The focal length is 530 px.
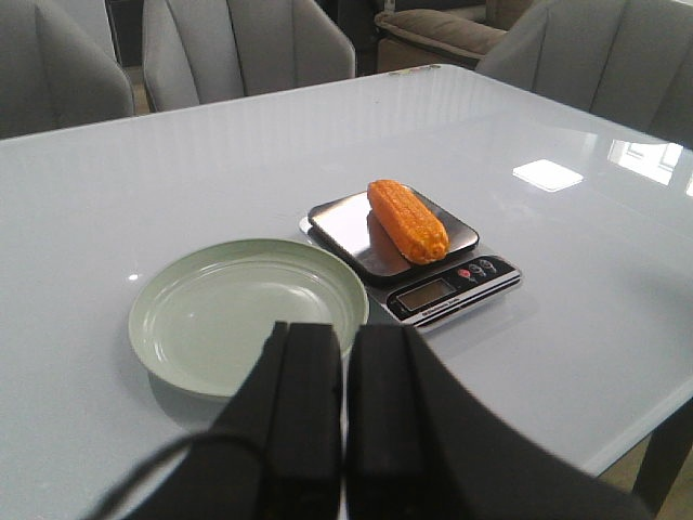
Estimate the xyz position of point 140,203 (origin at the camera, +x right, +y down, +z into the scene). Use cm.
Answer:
(-25.1, -4.0, 64.6)

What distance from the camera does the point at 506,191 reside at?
0.700 m

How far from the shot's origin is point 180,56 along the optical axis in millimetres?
1127

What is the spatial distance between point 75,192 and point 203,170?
0.516ft

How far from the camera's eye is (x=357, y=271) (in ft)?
1.626

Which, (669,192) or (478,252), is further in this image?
(669,192)

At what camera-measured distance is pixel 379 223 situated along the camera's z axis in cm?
54.9

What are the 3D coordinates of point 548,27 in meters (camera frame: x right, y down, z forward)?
(0.422, -0.437, 1.124)

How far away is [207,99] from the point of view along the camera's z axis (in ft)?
3.931

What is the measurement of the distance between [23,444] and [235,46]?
1.040 metres

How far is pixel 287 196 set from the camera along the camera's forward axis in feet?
2.201

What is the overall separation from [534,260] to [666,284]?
0.129m

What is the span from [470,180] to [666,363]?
0.341 meters

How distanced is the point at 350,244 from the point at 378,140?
34.6 cm

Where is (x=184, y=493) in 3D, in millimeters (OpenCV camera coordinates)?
(-20, 31, 65)

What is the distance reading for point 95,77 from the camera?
1.002 metres

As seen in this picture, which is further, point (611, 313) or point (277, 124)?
point (277, 124)

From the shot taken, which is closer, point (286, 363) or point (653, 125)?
point (286, 363)

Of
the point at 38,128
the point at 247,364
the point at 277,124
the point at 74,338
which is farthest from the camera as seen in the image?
the point at 38,128

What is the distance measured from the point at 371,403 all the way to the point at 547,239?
565mm

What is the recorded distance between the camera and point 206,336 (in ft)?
1.476

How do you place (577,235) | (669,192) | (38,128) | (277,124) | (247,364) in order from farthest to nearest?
1. (38,128)
2. (277,124)
3. (669,192)
4. (577,235)
5. (247,364)

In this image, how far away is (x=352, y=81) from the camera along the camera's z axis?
106.3 centimetres
